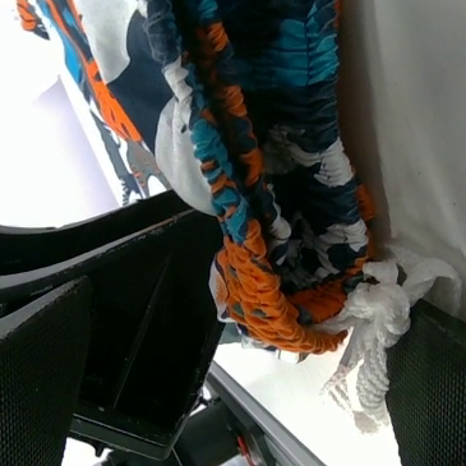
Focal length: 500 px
The frayed white drawstring at x=374, y=313, left of the hand or right of it?
A) left
B) right
-> B
